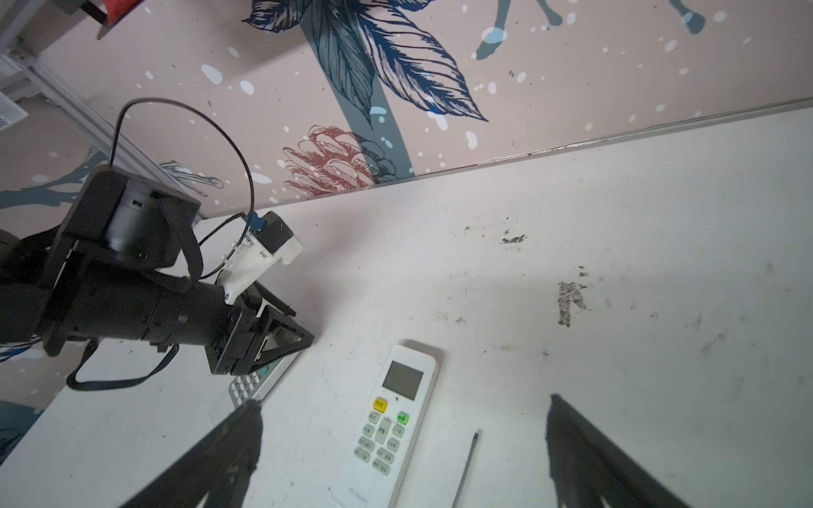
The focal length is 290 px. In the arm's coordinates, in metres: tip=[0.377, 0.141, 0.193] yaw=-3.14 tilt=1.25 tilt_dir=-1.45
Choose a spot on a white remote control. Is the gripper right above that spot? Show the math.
White remote control: pixel (385, 436)
Going straight down, the gripper lands at: (481, 485)
Offset right in the picture ~ -0.075 m
Offset up in the picture ~ 0.033 m
Picture right, in the arm's axes = (cos(yaw), sin(yaw)) = (cos(-3.14), sin(-3.14)) = (-1.000, -0.002)
Picture up, in the arm's axes = (-sin(yaw), cos(yaw)) = (0.002, -1.000)
Move = offset right * picture right + offset up * picture up = -0.075 * (-1.000, -0.002) + 0.033 * (0.002, -1.000) = (0.075, -0.033) m
Goal = tip + move = (0.377, 0.141) + (0.075, -0.033) = (0.452, 0.108) m
Distance to move = sqrt(0.075**2 + (-0.033)**2) = 0.082 m
Lined up (within 0.02 m)? 0.082 >= 0.02, so no
